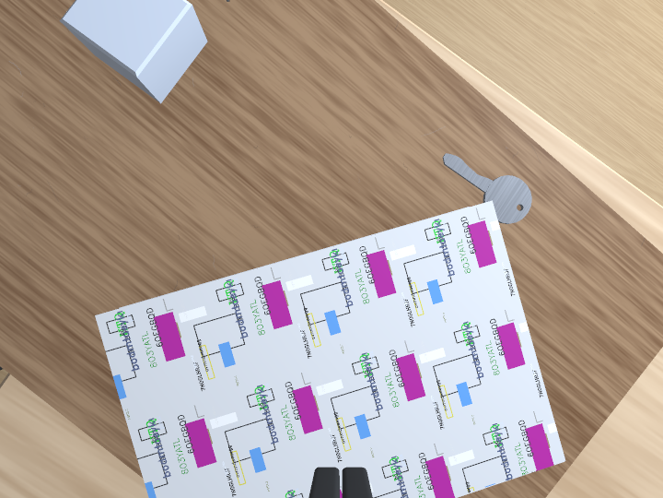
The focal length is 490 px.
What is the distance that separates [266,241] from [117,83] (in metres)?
0.12

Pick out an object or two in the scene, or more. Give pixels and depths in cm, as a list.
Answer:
- cube (140, 39): 22.9 cm
- key (496, 190): 28.4 cm
- book (340, 371): 24.5 cm

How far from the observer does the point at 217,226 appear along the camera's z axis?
27.5 centimetres

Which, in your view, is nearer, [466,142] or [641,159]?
[466,142]

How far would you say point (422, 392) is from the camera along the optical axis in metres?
0.25

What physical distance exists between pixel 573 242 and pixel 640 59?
1.05m

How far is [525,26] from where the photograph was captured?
3.494 feet

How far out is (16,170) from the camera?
0.27 metres

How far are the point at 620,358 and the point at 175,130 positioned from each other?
293 millimetres

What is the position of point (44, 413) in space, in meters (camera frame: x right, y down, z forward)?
(-0.159, 0.091, 0.270)

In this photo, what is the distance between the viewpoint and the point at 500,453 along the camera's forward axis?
0.25 meters

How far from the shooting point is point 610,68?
1.08m

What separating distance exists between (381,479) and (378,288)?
0.317ft

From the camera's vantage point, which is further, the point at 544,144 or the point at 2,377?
the point at 2,377

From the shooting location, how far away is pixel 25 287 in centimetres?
26.7

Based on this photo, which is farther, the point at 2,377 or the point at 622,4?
the point at 622,4

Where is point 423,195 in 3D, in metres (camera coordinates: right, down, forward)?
(0.053, -0.031, 0.283)

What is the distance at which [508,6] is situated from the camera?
1.06 meters
